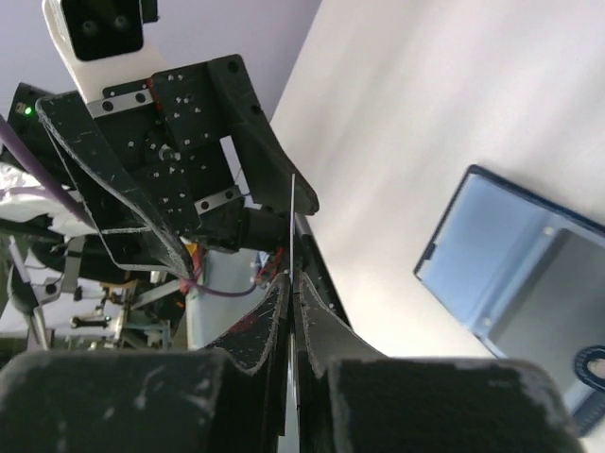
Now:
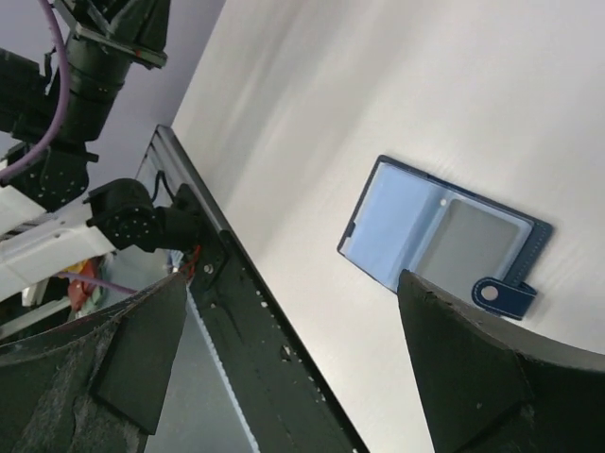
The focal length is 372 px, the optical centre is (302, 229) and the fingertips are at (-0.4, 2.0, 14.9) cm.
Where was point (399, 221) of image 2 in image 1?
[487, 249]
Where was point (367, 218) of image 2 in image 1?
[448, 242]
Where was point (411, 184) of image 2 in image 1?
[507, 202]
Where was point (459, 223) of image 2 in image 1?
[568, 258]
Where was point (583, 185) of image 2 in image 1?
out of view
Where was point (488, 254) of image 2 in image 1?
out of view
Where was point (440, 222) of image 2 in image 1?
[541, 255]
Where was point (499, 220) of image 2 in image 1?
out of view
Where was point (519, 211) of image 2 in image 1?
out of view
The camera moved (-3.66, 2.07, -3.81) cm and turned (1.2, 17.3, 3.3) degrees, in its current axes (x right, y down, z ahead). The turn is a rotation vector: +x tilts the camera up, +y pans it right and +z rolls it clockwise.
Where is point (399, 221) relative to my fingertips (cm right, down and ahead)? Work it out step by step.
In image 1: (487, 249)
Lens distortion: small
With the camera's turn undone = (487, 249) rotated by (-1.2, -17.3, -3.3) degrees = (363, 248)
Parallax in x = 363 - 399 = -36 px
Pixels from centre = 363 - 302 = 61 px
Depth = (focal length · move right - pixels from centre · move ahead) / parallax = (372 · (-3.66) - 61 · (-3.81)) / (-36) = (-1361.52 - (-232.41)) / (-36) = -1129.11 / (-36) = 31.4 cm
Right of the camera = (x - centre x) · depth / focal length = (399 - 302) · 31.4 / 372 = 8.2 cm
Down from the camera = (y - centre y) · depth / focal length = (221 - 229) · 31.4 / 372 = -0.7 cm
Offset = (right, down, depth) - fingertips = (8.2, -0.7, 31.4) - (-0.4, 2.0, 14.9) = (8.6, -2.7, 16.5) cm
Is that point where the fingertips would close? no
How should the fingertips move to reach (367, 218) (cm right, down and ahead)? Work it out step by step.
In image 1: (448, 242)
Lens distortion: small
With the camera's turn undone = (448, 242) rotated by (-1.2, -17.3, -3.3) degrees = (330, 244)
Parallax in x = 330 - 367 = -37 px
Pixels from centre = 330 - 302 = 28 px
Depth = (focal length · move right - pixels from centre · move ahead) / parallax = (372 · (-3.66) - 28 · (-3.81)) / (-37) = (-1361.52 - (-106.68)) / (-37) = -1254.84 / (-37) = 33.9 cm
Right of the camera = (x - centre x) · depth / focal length = (367 - 302) · 33.9 / 372 = 5.9 cm
Down from the camera = (y - centre y) · depth / focal length = (218 - 229) · 33.9 / 372 = -1.0 cm
Offset = (right, down, depth) - fingertips = (5.9, -1.0, 33.9) - (-0.4, 2.0, 14.9) = (6.3, -3.0, 19.0) cm
Is that point where the fingertips would close? no
